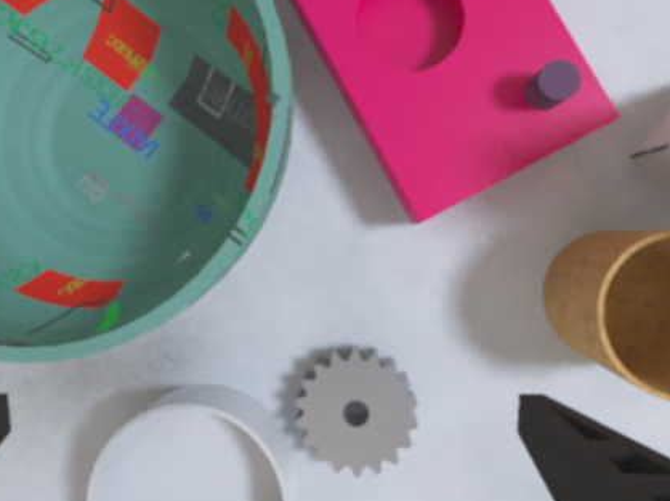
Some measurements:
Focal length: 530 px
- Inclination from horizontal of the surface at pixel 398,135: 0°
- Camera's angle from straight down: 4°
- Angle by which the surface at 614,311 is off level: 0°
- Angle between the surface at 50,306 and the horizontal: 66°
